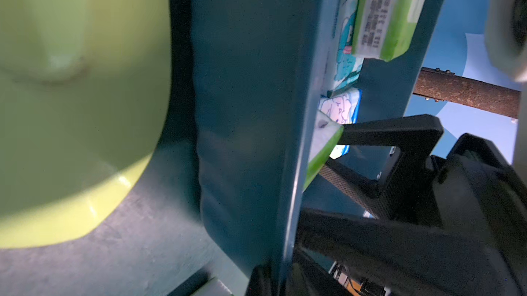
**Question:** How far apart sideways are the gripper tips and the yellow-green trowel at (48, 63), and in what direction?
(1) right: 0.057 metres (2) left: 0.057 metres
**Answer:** 2

